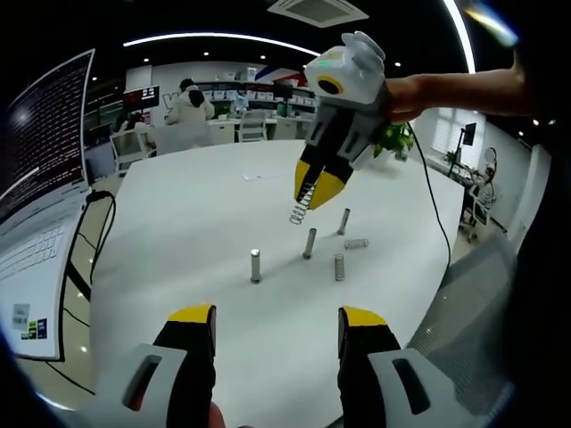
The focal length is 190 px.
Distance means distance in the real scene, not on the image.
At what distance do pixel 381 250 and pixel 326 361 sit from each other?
25.8 cm

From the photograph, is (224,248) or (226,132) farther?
(226,132)

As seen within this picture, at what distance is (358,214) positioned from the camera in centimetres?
46.3

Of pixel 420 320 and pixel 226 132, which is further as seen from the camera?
pixel 226 132

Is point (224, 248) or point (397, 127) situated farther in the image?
point (397, 127)

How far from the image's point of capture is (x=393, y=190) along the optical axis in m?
0.657

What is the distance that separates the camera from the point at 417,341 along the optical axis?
192mm

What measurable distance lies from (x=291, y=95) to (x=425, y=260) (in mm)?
4433

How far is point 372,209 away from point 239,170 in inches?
18.54

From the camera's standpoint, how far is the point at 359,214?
464 millimetres

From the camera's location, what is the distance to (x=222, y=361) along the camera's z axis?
165 mm

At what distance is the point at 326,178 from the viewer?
7.64 inches

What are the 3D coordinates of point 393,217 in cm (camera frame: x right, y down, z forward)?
(32.2, -1.5, 47.2)

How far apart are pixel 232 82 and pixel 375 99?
5918mm

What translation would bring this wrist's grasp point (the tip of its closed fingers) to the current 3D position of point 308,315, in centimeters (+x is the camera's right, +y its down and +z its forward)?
(3.2, 6.6, 11.4)

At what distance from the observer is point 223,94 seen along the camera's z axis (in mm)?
4375

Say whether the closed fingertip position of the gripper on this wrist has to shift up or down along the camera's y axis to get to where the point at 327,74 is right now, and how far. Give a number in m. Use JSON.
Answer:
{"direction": "up", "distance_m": 0.194}

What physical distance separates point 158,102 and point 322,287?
137.45 inches

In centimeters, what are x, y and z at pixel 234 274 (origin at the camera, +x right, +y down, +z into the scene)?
(-7.3, 8.0, 27.9)

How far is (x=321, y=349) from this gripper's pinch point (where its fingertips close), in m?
0.129

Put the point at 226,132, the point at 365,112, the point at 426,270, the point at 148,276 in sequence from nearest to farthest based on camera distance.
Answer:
the point at 365,112 < the point at 148,276 < the point at 426,270 < the point at 226,132

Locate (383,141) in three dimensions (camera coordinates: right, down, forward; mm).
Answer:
(493, -393, 758)

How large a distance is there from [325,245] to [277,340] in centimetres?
20.5

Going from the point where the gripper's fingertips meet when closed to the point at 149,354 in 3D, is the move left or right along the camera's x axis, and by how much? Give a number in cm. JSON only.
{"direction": "left", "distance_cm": 5.1}

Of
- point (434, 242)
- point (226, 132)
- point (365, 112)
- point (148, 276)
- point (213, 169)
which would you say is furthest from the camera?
point (226, 132)

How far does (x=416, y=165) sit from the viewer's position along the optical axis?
52.14 inches

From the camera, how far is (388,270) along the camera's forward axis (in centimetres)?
30.3
